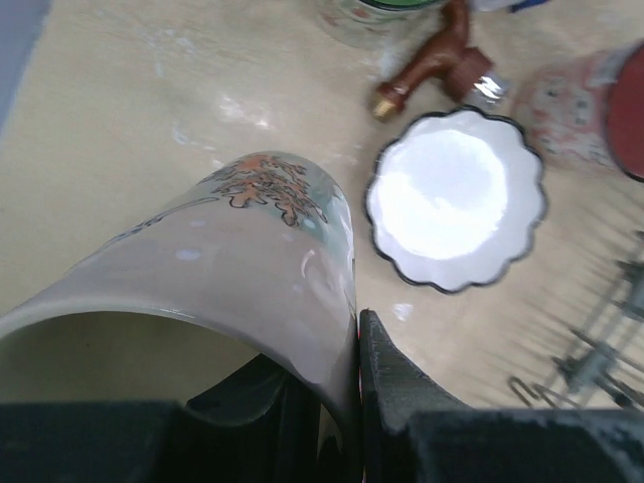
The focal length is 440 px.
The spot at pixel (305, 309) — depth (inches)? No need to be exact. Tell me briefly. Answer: Approximately 4 inches.
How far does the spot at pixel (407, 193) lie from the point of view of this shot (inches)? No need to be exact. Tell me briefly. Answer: Roughly 14 inches from the viewpoint.
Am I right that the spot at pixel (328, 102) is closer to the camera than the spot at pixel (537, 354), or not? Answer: Yep
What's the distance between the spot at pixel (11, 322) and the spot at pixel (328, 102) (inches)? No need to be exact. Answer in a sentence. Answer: I get 11 inches.
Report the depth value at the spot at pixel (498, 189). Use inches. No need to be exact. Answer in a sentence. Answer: The spot at pixel (498, 189) sits about 13 inches away.
